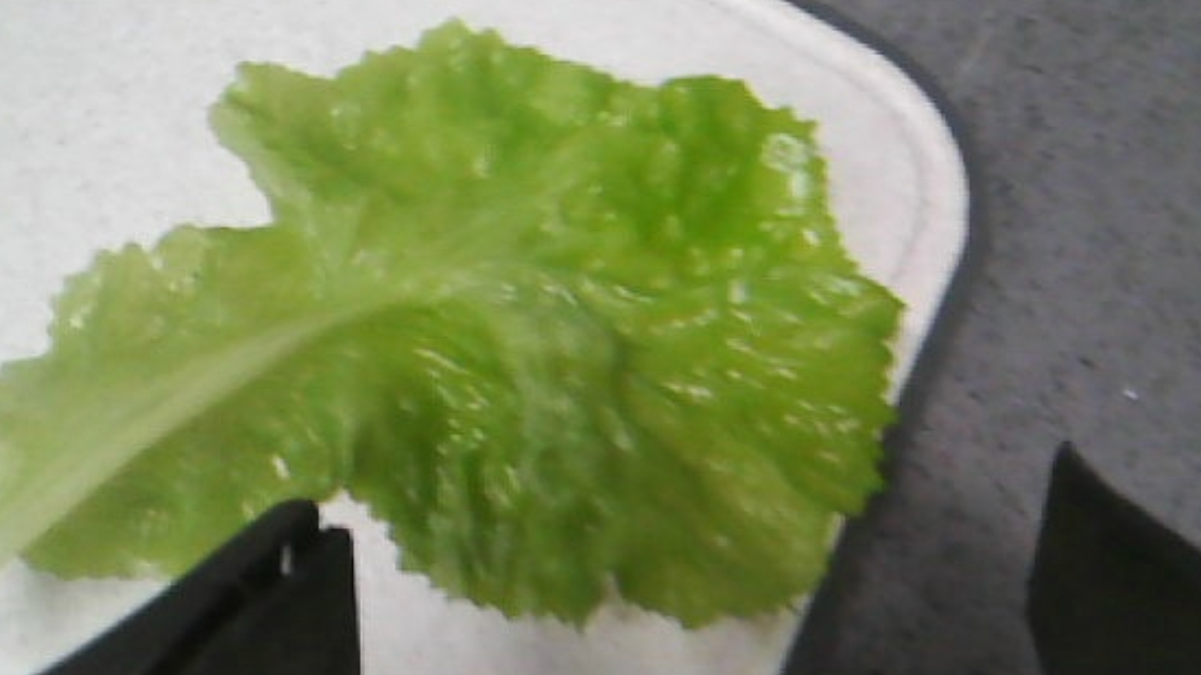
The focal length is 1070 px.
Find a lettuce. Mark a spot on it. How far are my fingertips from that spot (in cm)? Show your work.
Where the fingertips would meet: pixel (695, 571), depth ~ 11.7 cm
Lettuce: pixel (551, 311), depth ~ 18.1 cm
Forward = object depth - fingertip depth = 18.1 - 11.7 = 6.4 cm
Right of the fingertips ~ -2.3 cm
Down from the fingertips ~ -2.6 cm
Distance = sqrt(forward**2 + right**2 + down**2) = sqrt(6.4**2 + (-2.3)**2 + (-2.6)**2) = 7.3 cm
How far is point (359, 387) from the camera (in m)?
0.182
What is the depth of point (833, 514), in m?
0.180
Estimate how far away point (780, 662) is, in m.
0.188
